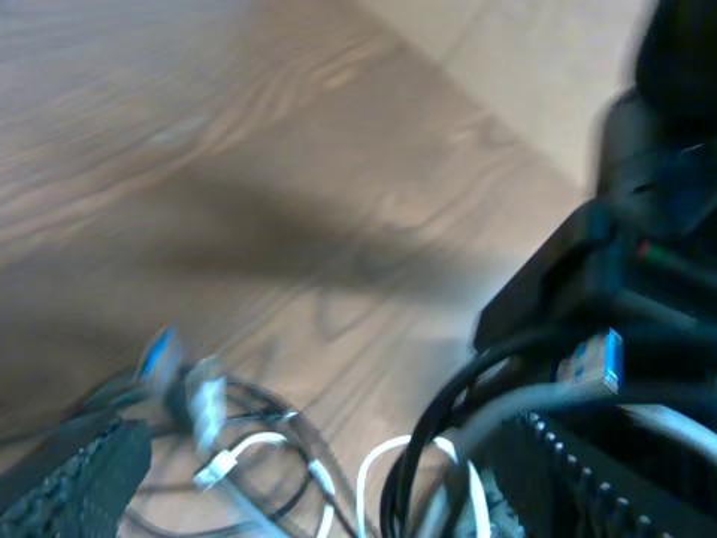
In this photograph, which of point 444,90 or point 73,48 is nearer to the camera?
point 73,48

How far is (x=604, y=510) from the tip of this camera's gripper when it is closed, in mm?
50

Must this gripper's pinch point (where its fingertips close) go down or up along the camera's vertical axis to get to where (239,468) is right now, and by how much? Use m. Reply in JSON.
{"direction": "down", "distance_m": 0.112}

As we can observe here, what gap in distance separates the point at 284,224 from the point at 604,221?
0.401 meters

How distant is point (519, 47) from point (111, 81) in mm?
596

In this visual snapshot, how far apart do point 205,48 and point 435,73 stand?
0.407 meters

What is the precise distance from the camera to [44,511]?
0.193 ft

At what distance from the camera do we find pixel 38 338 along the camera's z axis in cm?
32.8

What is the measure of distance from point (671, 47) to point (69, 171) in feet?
1.424

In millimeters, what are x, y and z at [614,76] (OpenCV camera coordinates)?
(371, -279, 727)

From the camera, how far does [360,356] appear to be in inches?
17.73

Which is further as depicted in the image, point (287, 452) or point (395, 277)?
point (395, 277)

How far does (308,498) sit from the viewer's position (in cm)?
36.0

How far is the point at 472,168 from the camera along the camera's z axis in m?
0.720

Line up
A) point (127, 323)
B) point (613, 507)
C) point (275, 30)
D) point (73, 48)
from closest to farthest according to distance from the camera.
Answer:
1. point (613, 507)
2. point (127, 323)
3. point (73, 48)
4. point (275, 30)

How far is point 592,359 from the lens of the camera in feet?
0.372

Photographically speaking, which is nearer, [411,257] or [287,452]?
[287,452]

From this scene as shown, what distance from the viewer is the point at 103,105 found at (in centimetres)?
46.6

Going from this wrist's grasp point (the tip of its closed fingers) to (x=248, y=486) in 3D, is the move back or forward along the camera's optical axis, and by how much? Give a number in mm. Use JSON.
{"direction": "forward", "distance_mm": 250}

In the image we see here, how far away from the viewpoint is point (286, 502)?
0.350 m

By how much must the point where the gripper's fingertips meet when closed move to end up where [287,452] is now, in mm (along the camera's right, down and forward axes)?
(-48, 108, 276)

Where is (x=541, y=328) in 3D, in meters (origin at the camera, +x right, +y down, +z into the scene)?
(0.045, 0.015, 0.123)

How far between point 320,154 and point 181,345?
0.299 metres

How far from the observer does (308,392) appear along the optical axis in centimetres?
40.7

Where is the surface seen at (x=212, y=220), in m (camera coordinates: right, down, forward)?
(-0.139, -0.046, 0.454)

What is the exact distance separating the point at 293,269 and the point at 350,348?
0.093 metres

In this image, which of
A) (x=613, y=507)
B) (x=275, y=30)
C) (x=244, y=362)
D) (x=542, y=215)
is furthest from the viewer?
(x=542, y=215)
